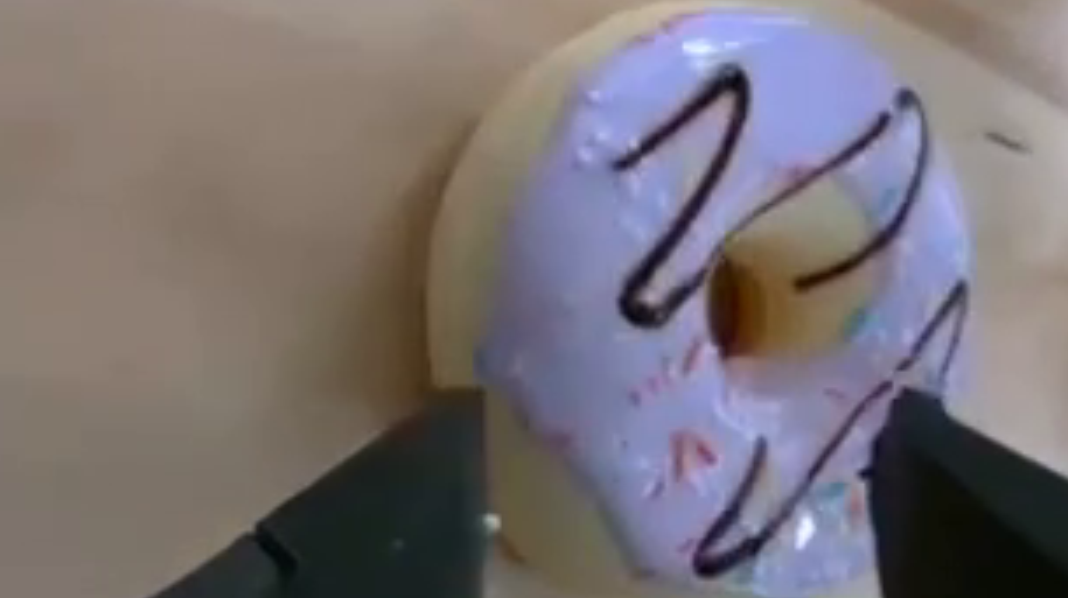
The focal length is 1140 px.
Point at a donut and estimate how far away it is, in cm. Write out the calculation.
Position in the image: (705, 246)
Edge pixels: (671, 582), (724, 4)
Size in the image = √((724 - 671)² + (582 - 4)²) = 580 px
Physical size ≈ 6.8 cm
Distance from the camera = focal length × physical size / size in the image = 1140 × 6.8 / 580 = 13.4 cm
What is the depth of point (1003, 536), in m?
0.077
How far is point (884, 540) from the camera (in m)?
0.098
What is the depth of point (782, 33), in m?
0.140
